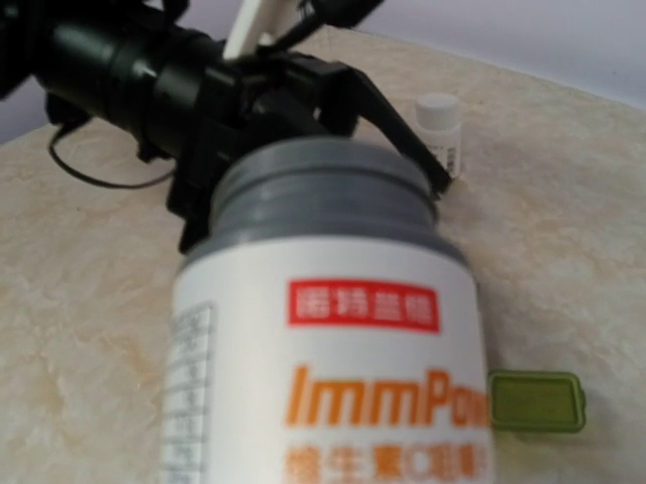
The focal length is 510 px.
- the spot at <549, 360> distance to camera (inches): 9.3
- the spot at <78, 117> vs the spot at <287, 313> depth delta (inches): 7.7
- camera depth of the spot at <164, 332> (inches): 11.3
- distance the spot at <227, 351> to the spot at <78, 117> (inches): 9.4
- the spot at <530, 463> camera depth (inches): 7.7
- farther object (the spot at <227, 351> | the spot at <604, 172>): spot at <604, 172>
